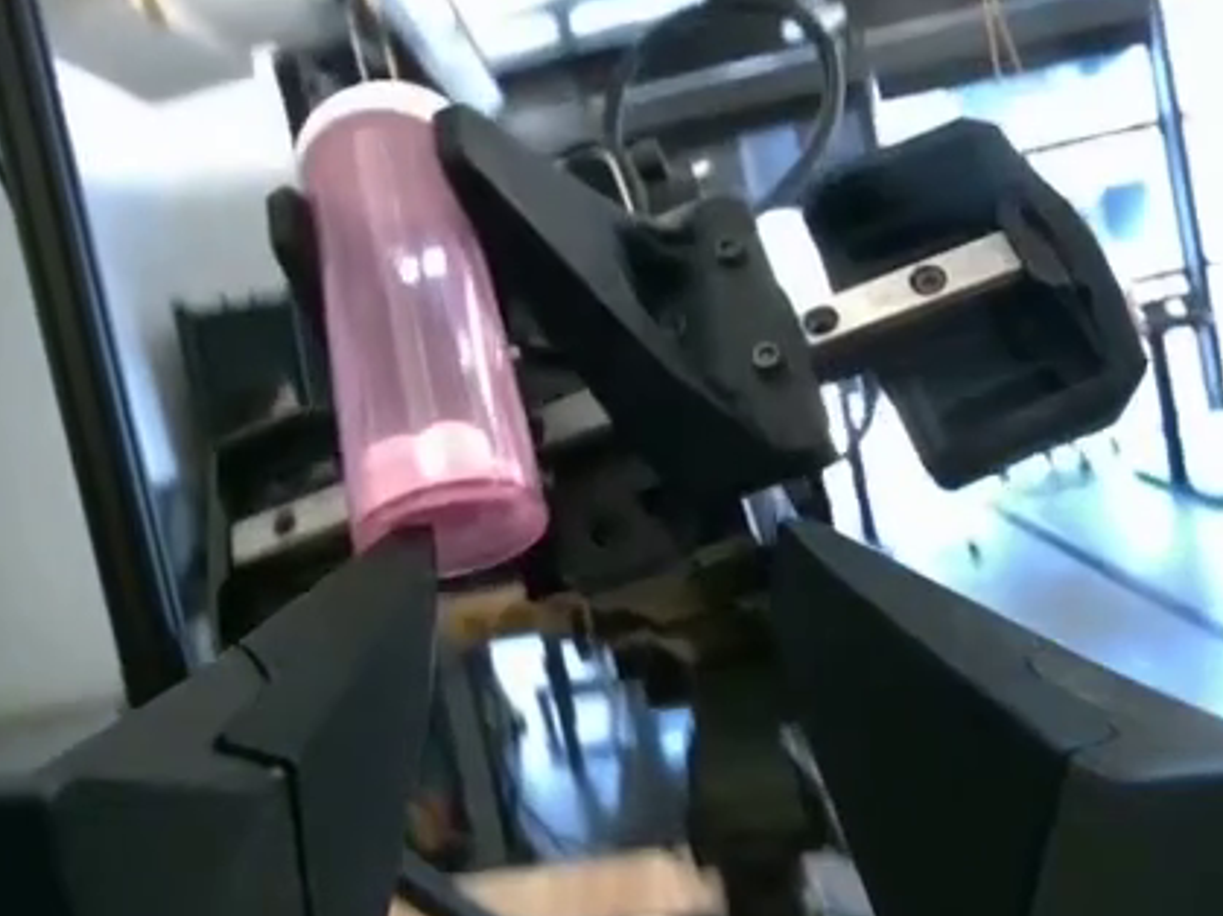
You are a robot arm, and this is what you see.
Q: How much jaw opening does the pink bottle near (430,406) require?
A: ~2.2 centimetres
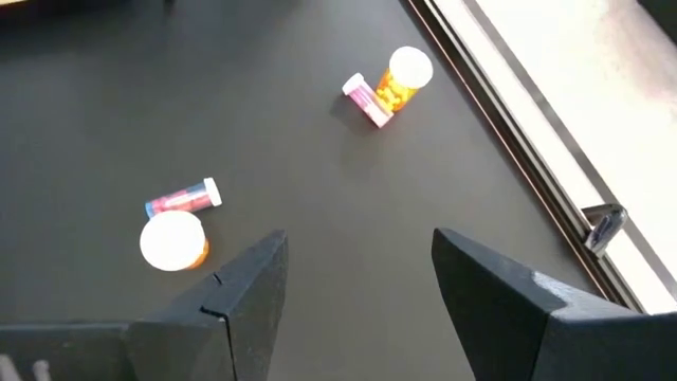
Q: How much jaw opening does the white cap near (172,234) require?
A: ~4.6 centimetres
